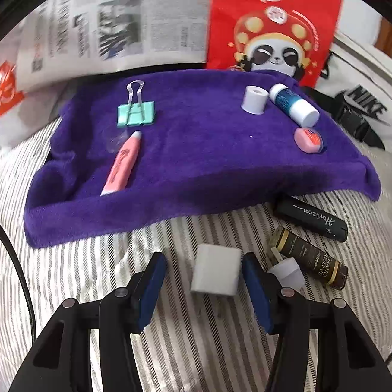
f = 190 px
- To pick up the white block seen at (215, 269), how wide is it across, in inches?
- About 1.1 in.
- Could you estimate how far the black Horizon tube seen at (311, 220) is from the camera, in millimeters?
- About 135 mm.
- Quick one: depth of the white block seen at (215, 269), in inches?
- About 4.1 in.
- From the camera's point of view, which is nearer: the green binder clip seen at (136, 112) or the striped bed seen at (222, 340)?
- The striped bed.
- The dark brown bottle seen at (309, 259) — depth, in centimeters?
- About 11.9 cm.
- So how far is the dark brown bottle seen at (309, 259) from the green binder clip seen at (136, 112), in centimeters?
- About 22.0 cm.
